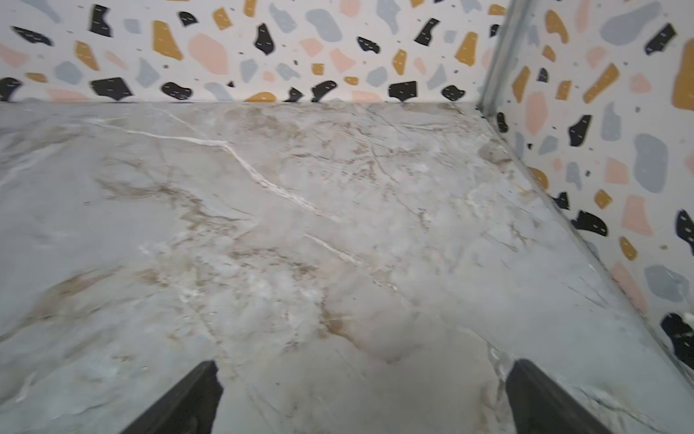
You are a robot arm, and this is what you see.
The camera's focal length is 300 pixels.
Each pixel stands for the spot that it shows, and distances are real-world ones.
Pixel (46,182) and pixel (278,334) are 33.5 cm apart.
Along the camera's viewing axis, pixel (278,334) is 25.1 cm out.
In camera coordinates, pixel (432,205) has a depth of 35.2 cm.
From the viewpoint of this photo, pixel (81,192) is 35.6 cm away.
